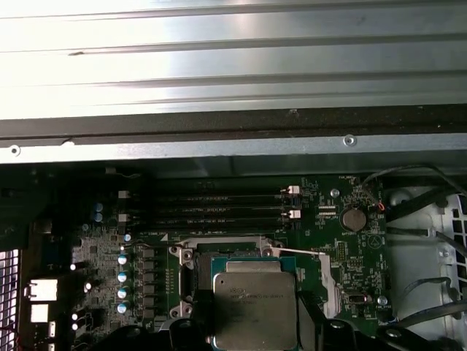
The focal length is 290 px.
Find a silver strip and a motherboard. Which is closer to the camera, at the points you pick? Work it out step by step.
Silver strip: pixel (70, 151), depth: about 11.8 cm
Motherboard: pixel (156, 241), depth: about 26.1 cm
Compare the depths: 11.8 < 26.1
Closer: silver strip
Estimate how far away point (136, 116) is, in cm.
11.8
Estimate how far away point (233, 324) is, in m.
0.139
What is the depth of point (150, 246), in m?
0.260
